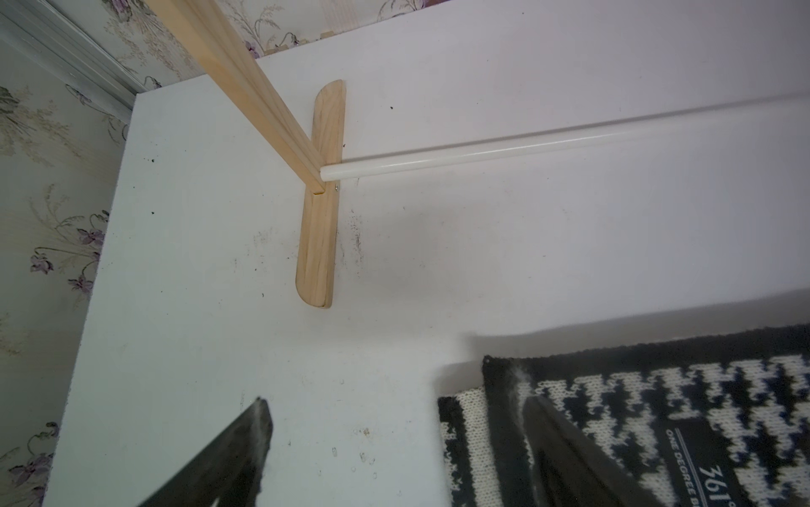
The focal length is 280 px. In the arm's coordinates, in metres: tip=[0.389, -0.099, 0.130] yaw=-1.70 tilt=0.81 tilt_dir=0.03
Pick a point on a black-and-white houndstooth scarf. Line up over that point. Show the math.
Black-and-white houndstooth scarf: pixel (735, 381)
Spot straight below the gripper: (426, 379)
Gap right in the image ≈ 0.176 m
Gap up in the image ≈ 0.004 m
Image right, in the arm's axes = (cos(yaw), sin(yaw)) = (cos(-1.70), sin(-1.70)) = (-0.129, -0.992)
Image up, in the arm's axes = (-sin(yaw), cos(yaw)) = (0.992, -0.129)
Move = gap right × image right + gap up × image up = 0.176 × (-0.129, -0.992) + 0.004 × (0.992, -0.129) = (-0.019, -0.175) m
Target = tip + move = (0.389, -0.099) + (-0.019, -0.175) = (0.370, -0.274) m
Distance to move = √((-0.019)² + (-0.175)²) = 0.176 m
Already lined up (within 0.02 m)? 0.176 ≥ 0.02, so no
